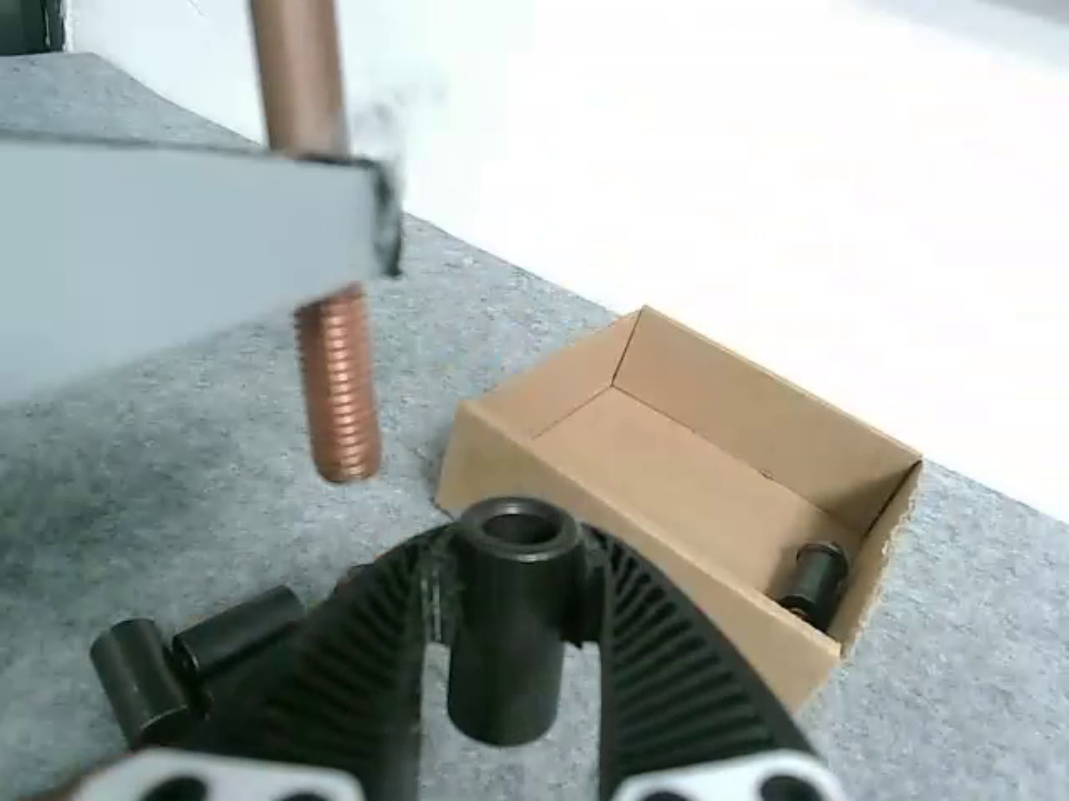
Along its longest axis, the black cylindrical sleeve measures 3.9 centimeters.
The scene depth at the black cylindrical sleeve is 10.8 centimeters.
The estimated width of the black cylindrical sleeve is 1.6 centimeters.
